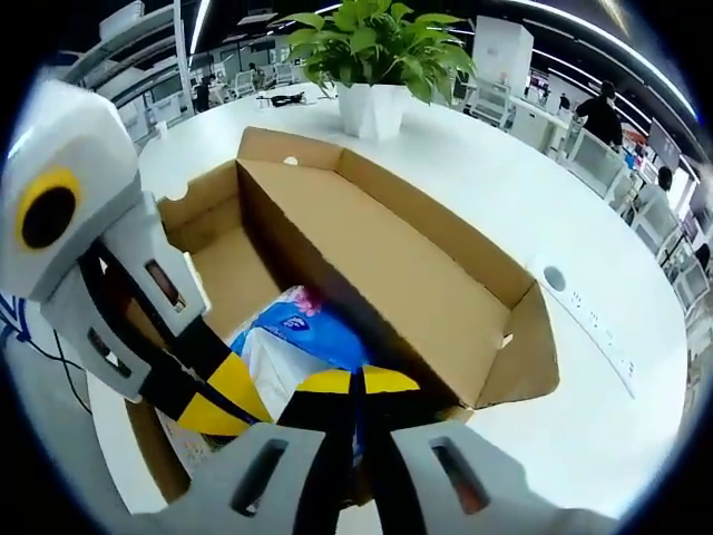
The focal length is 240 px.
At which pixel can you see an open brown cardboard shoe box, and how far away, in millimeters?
(378, 263), 147 millimeters

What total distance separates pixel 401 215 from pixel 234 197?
19.9cm

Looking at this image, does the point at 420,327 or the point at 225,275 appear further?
the point at 225,275

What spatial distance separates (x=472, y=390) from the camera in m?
0.086

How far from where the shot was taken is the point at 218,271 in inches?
9.00

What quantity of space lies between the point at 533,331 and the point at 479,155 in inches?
18.41

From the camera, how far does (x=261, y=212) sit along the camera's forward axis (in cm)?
20.2

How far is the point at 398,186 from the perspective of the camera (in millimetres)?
261

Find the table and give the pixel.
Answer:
(579, 202)

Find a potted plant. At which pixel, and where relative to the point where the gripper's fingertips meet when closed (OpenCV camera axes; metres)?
(373, 67), offset (0.017, -0.406, 0.183)

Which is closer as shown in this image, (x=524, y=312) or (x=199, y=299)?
(x=199, y=299)

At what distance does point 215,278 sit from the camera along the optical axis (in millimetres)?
223

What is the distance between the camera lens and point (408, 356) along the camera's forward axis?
0.100 metres

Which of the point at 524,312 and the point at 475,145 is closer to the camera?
the point at 524,312

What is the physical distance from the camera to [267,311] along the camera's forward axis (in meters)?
0.151

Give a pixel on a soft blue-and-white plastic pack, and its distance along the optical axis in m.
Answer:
(291, 332), 0.137 m

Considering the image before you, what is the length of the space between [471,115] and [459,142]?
9.094 ft

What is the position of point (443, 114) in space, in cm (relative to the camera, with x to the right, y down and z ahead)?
(30.2, -52.3, 66.3)

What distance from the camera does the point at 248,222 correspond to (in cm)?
27.1

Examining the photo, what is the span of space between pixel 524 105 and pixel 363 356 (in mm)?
3093

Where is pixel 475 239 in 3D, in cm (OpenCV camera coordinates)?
(11.5, -2.4, 20.9)
